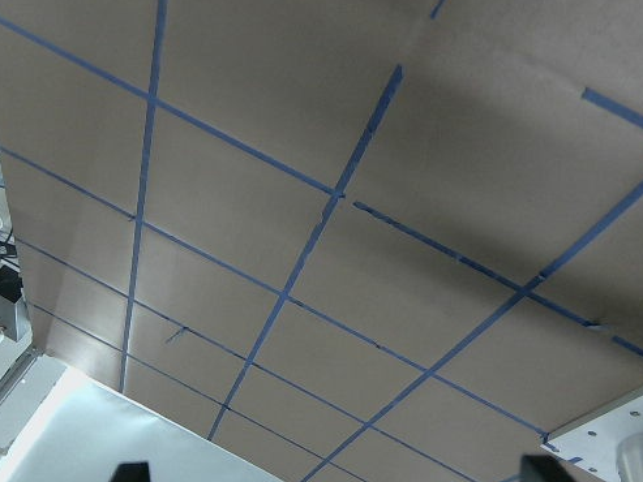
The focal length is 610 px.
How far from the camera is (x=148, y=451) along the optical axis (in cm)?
228.3

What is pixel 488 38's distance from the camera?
0.51 m

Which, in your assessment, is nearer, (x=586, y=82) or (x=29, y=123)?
(x=586, y=82)

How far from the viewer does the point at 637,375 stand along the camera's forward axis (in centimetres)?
73.6

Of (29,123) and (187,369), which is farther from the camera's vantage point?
(187,369)

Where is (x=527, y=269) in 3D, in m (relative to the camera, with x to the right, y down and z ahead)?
(0.224, 0.031, 0.675)

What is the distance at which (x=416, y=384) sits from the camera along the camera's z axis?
0.93 metres

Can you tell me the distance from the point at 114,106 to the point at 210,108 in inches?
5.40

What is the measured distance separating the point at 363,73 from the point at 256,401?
0.79 m

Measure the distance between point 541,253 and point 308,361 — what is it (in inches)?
18.23

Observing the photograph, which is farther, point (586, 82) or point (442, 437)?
point (442, 437)

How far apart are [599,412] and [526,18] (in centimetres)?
54.5

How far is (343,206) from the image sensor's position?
0.71 metres

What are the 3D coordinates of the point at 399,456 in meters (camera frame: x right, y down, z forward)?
(0.144, 0.399, 1.122)

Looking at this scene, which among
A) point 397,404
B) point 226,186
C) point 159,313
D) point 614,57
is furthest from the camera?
point 159,313

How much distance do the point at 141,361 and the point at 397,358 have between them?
60.5 centimetres

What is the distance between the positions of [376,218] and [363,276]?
0.367ft

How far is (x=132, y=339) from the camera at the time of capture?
3.874 ft

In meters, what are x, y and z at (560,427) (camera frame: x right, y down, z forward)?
(0.336, 0.264, 0.869)

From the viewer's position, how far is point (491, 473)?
104.4cm

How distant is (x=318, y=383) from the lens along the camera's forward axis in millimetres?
1036

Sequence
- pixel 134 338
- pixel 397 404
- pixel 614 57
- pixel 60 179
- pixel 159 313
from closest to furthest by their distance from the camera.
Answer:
1. pixel 614 57
2. pixel 60 179
3. pixel 397 404
4. pixel 159 313
5. pixel 134 338

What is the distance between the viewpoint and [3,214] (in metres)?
1.06
